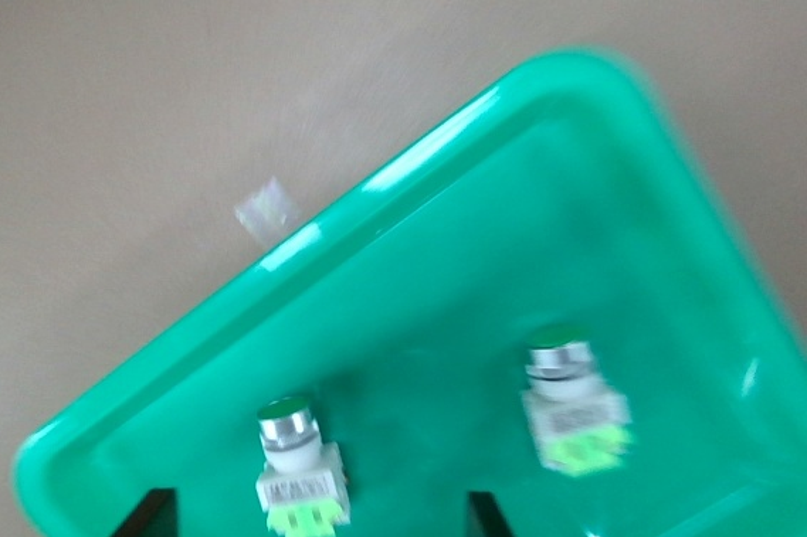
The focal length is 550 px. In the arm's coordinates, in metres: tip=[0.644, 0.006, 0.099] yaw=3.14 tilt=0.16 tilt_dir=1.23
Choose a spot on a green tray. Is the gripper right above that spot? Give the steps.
Green tray: pixel (467, 238)
Going straight down, the gripper lands at: (348, 374)
Gap right in the image ≈ 0.056 m
Gap up in the image ≈ 0.066 m
Image right, in the arm's axes = (cos(yaw), sin(yaw)) = (cos(3.14), sin(3.14)) = (-1.000, 0.002)
Image up, in the arm's axes = (-sin(yaw), cos(yaw)) = (-0.002, -1.000)
Move = gap right × image right + gap up × image up = 0.056 × (-1.000, 0.002) + 0.066 × (-0.002, -1.000) = (-0.056, -0.066) m
Goal = tip + move = (0.644, 0.006) + (-0.056, -0.066) = (0.588, -0.060) m
Distance to move = √((-0.056)² + (-0.066)²) = 0.087 m
Lined up (within 0.02 m)? 0.087 ≥ 0.02, so no
